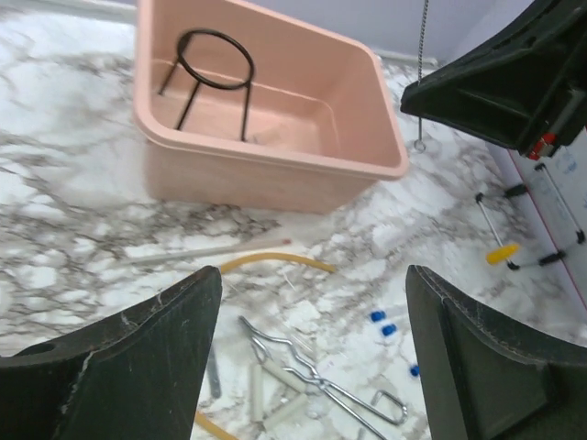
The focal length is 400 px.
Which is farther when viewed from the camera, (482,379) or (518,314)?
(518,314)

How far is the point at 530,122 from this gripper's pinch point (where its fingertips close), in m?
0.179

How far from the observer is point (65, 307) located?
0.382 meters

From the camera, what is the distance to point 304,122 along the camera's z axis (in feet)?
2.010

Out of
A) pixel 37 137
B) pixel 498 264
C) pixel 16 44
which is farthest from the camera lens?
pixel 498 264

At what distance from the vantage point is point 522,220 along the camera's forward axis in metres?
0.761

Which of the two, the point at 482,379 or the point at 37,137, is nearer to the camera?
the point at 482,379

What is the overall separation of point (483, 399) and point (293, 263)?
0.429m

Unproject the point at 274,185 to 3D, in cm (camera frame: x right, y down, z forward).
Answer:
(-1.9, -3.8, 44.2)

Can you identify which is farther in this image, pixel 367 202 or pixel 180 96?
pixel 367 202

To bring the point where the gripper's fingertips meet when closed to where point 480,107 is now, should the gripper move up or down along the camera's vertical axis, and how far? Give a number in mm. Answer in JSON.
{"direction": "up", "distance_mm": 92}

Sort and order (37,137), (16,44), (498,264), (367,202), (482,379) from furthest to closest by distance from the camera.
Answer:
(498,264) → (367,202) → (16,44) → (37,137) → (482,379)

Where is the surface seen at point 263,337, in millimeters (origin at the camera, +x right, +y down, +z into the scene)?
(-32, 129, 439)

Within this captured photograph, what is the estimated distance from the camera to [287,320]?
0.462 m

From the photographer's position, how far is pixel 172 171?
40.0cm

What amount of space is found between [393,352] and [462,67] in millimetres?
376

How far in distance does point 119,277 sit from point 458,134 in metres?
0.690

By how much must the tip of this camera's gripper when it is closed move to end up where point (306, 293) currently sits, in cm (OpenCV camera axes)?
(0.9, 7.0, 33.9)

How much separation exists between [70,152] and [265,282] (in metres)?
0.254

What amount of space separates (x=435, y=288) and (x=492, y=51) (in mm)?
183

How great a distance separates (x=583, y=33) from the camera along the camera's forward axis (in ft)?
0.632

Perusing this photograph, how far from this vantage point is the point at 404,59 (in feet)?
2.788

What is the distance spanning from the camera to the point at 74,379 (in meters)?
0.066

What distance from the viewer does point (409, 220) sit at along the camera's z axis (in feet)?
2.046

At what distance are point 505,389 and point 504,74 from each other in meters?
0.213

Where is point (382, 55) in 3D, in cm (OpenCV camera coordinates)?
(18.5, -34.3, 81.4)

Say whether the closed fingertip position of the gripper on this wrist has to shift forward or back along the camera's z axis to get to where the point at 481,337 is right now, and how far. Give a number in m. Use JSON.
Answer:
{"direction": "back", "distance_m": 0.072}
